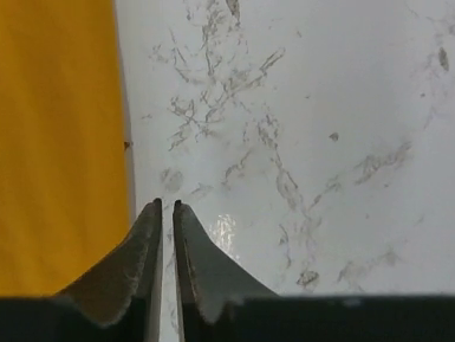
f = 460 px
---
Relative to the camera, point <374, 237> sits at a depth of 28 cm.
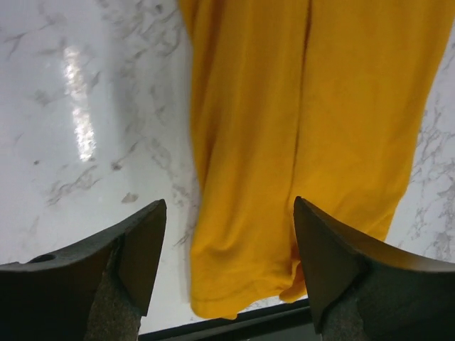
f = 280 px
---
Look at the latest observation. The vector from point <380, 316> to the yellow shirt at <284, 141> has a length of 14 cm.
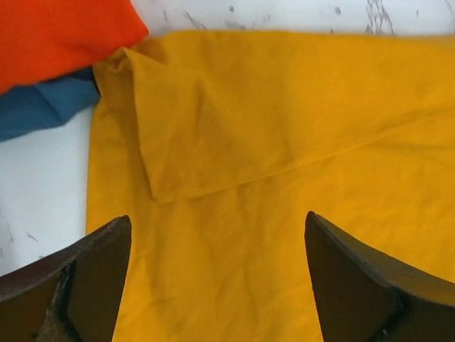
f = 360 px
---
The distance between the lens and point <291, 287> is 27 cm.
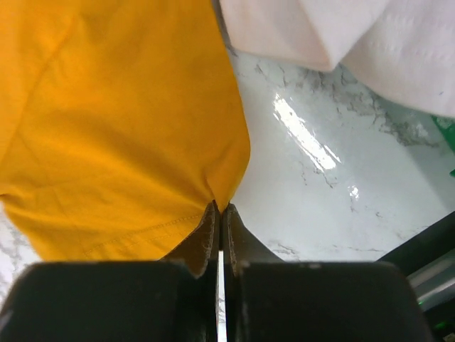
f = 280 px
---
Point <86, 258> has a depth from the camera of 18 cm.
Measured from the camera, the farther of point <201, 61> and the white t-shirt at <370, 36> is point <201, 61>.
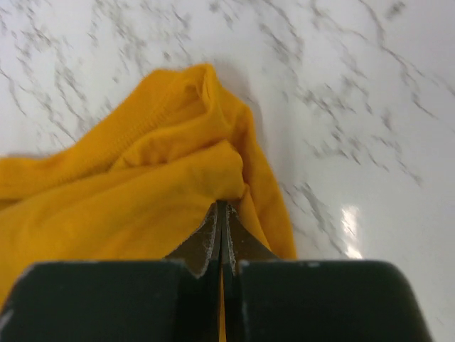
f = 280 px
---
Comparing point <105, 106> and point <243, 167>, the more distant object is point <105, 106>.
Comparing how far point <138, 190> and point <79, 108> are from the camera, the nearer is point <138, 190>.
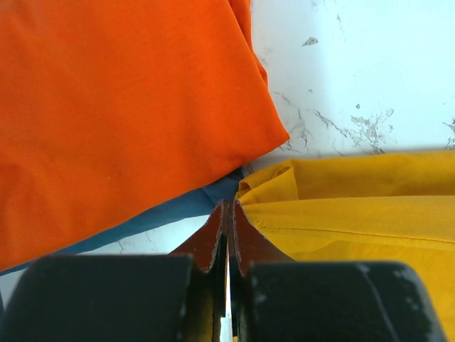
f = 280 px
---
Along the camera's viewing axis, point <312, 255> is 23 cm out.
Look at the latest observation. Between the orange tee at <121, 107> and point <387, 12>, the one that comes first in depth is the orange tee at <121, 107>.
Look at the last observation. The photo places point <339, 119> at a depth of 22 cm.
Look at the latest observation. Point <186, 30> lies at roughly 16 cm from the camera.
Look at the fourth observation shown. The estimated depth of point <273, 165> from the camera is 16 cm.
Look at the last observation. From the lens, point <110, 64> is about 15 cm away.
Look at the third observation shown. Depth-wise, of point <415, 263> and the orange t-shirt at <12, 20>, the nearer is the orange t-shirt at <12, 20>.
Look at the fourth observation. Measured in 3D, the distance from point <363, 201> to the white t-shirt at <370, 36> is 11 cm.
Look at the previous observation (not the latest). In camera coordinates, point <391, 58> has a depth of 14 cm.
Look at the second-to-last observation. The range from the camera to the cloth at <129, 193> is 16 cm.
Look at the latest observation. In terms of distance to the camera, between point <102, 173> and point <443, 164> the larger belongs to point <443, 164>.
